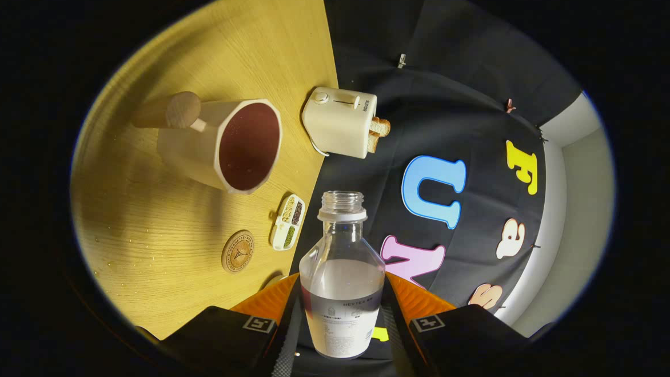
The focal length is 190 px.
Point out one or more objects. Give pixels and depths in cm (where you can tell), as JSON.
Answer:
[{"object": "coaster", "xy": [238, 251], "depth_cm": 25.3}, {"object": "toaster", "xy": [341, 122], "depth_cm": 38.2}, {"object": "bottle", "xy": [342, 280], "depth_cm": 9.7}, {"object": "small divided snack dish", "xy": [288, 222], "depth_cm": 40.0}, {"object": "counter", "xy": [163, 229]}, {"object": "cup", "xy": [234, 146]}]

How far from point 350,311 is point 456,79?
1251 mm

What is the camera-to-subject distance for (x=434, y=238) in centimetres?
66.3

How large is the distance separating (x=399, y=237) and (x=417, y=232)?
7.7 cm

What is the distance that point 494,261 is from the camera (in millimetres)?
609

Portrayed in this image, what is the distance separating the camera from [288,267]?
0.483 m

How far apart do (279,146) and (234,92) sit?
0.476ft

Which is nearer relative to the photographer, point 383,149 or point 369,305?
point 369,305

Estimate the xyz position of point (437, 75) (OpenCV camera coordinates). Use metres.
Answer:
(0.566, -0.758, 0.762)

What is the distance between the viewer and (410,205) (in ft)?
2.280

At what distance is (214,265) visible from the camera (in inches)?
7.91

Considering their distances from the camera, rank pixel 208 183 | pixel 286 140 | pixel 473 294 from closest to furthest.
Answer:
pixel 208 183, pixel 286 140, pixel 473 294

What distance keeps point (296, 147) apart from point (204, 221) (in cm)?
30.0

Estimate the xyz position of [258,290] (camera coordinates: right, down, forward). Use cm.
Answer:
(-16.9, 24.8, 32.3)

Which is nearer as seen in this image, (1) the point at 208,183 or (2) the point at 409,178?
(1) the point at 208,183

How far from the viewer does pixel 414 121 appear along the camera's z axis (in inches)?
29.96

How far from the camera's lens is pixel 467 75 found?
2.196ft

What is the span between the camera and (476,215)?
65.9cm
